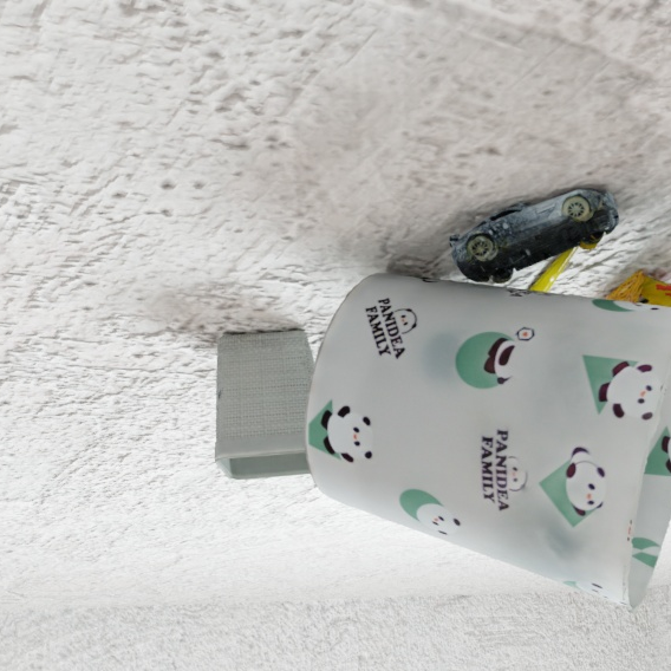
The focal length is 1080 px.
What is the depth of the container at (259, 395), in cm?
96.1
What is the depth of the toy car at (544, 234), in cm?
76.1
